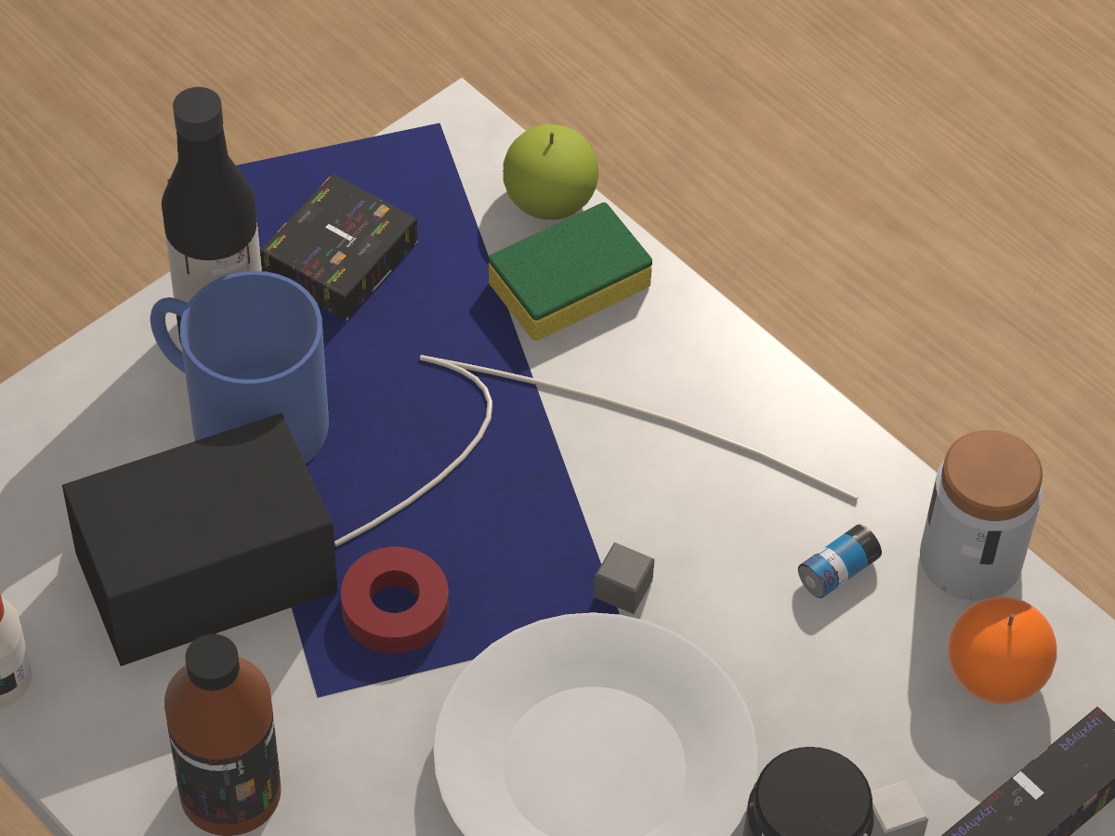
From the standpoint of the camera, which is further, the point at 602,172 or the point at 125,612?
the point at 602,172

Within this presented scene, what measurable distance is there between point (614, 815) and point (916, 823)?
0.183m

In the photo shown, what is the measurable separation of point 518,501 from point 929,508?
270 millimetres

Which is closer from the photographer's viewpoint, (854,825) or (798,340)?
(854,825)

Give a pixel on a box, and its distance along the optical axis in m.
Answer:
(340, 245), 2.003 m

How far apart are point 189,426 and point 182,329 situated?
0.351ft

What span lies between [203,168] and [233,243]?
0.065 metres

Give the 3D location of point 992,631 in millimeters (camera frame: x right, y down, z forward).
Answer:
(268, 131, 1795)

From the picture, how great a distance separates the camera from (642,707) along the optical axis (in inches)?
71.77

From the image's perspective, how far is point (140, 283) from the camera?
2826 mm

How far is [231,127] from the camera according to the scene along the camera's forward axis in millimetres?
2946

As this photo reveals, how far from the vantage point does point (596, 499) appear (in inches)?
75.55

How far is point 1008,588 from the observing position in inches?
73.84

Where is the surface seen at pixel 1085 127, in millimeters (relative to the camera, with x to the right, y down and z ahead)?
(538, -296, 2973)

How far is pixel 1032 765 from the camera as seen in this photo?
69.72 inches

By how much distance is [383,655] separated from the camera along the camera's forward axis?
184.5cm

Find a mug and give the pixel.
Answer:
(249, 346)

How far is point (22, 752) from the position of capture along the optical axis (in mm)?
1798

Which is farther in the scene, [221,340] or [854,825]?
[221,340]
